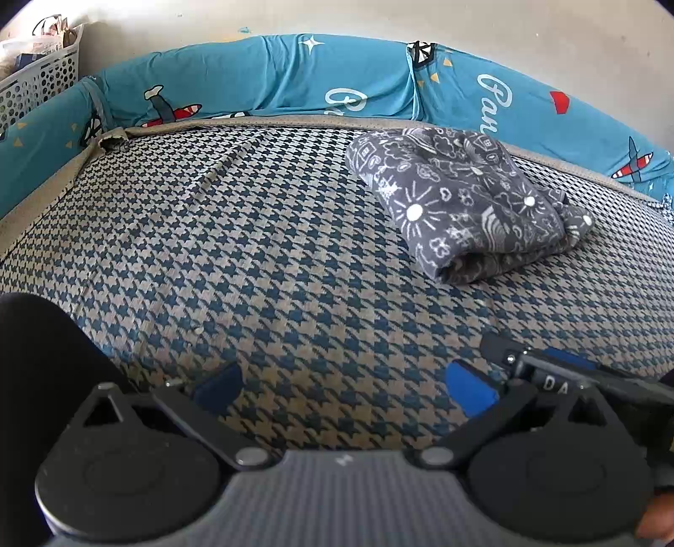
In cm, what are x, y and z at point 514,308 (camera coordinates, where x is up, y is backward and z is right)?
(-1.7, -27.9, 16.5)

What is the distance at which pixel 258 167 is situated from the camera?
0.401 m

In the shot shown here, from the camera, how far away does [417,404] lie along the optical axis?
217 millimetres

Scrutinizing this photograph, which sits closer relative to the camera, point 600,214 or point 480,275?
point 480,275

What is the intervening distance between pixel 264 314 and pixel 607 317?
37.6 centimetres

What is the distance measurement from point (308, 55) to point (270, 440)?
1.885 feet

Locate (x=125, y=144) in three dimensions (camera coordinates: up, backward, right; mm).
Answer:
(276, -439, -415)

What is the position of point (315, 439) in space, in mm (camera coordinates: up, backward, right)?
(-100, -196, -20)

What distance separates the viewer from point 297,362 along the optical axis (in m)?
0.232

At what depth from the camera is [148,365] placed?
21.3 cm

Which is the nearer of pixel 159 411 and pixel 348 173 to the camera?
pixel 159 411

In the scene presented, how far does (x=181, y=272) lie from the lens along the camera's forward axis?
276 millimetres

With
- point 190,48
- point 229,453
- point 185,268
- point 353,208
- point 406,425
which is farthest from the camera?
point 190,48

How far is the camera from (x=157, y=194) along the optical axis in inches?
13.97

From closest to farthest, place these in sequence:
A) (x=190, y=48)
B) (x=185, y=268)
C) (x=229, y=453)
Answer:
1. (x=229, y=453)
2. (x=185, y=268)
3. (x=190, y=48)

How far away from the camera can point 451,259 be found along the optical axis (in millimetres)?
246

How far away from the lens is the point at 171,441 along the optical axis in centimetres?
6.0

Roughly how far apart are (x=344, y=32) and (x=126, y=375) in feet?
2.164

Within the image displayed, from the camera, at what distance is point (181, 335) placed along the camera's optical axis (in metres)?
0.235

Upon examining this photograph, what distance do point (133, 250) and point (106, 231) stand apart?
0.230 ft

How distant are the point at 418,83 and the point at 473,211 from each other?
1.142 ft

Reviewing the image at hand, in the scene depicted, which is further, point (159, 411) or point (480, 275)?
point (480, 275)

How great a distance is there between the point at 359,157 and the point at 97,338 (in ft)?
1.096
